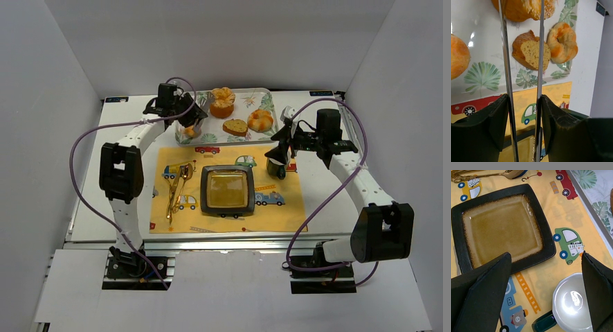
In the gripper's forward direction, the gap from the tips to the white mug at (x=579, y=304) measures 1.6 centimeters.
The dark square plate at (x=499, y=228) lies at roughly 36.7 centimeters from the camera.
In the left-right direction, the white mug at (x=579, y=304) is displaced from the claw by 5.8 centimeters right.
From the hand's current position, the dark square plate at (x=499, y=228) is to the left.
